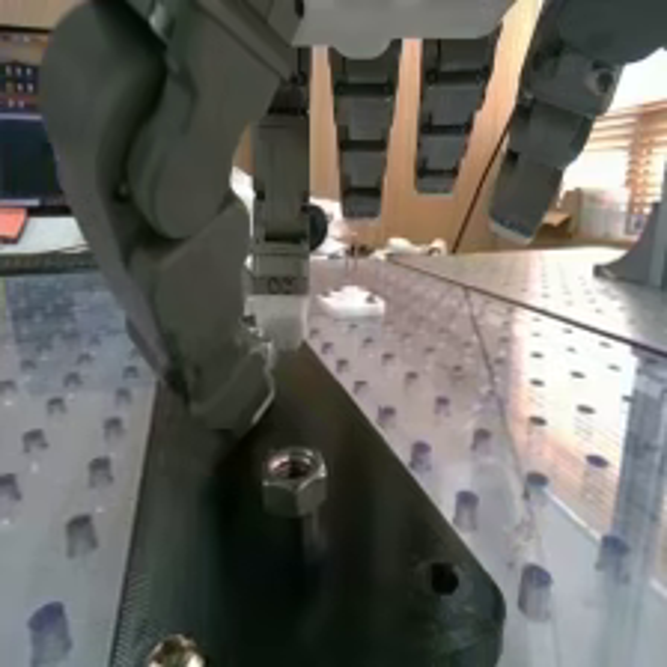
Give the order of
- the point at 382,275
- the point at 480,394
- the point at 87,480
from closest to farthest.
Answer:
the point at 87,480
the point at 480,394
the point at 382,275

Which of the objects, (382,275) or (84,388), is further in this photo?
(382,275)

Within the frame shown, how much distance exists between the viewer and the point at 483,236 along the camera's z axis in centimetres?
331.7

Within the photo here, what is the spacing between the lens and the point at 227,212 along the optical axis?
0.077 m

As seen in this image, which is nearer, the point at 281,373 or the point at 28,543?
the point at 28,543

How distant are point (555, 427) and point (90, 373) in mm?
202

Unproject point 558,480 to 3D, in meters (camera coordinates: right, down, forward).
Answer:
(0.066, 0.034, 0.121)

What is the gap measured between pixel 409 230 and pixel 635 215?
144.5cm

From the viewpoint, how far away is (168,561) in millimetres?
84

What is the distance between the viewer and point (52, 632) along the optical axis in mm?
80

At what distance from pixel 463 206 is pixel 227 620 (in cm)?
341.3

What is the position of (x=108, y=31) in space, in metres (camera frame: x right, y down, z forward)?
(-0.034, -0.034, 0.061)

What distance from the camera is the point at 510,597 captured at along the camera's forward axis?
8.7 cm

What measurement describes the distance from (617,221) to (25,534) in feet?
10.585

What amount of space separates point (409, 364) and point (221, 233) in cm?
14.0

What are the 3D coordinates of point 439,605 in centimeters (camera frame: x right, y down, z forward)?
(1.9, 3.9, 7.6)

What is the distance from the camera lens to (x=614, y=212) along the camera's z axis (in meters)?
2.655

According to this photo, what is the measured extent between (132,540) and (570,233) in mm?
3289

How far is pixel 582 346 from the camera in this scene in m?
0.228

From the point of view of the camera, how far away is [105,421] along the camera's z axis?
0.501 feet

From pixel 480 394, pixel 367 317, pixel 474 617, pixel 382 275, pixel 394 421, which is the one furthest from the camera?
pixel 382 275

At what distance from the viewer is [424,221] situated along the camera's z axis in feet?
10.268
